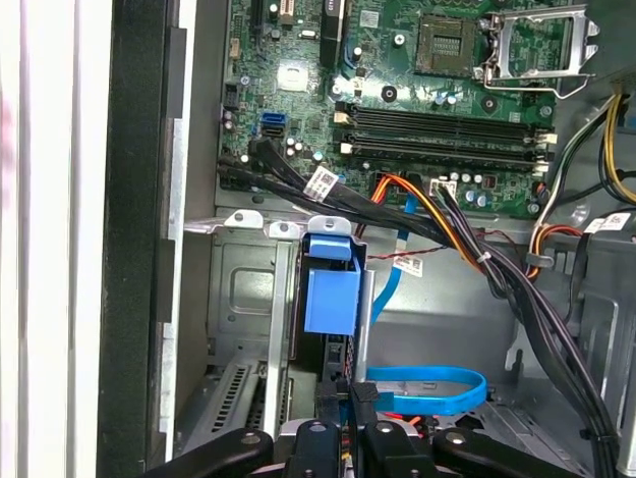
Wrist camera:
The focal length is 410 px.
Input: The spot at x=90, y=461 — depth? Roughly is fine.
Output: Around 6 inches
Input: Which is the far one, the spot at x=628, y=411 or the spot at x=398, y=435?
Output: The spot at x=628, y=411
Input: How much further from the lens than the spot at x=480, y=466 is the spot at x=364, y=323? Roughly is fine.
Output: Around 3 inches
Input: Does the spot at x=525, y=211 fall at a range of less than 10 inches from the camera?
Output: No
Input: Estimate depth: the spot at x=546, y=179. Roughly is fine.
Output: Around 12 inches
Input: Tell me how far it is between the spot at x=398, y=435 and the spot at x=525, y=211. Roughly is fine.
Output: Around 10 inches
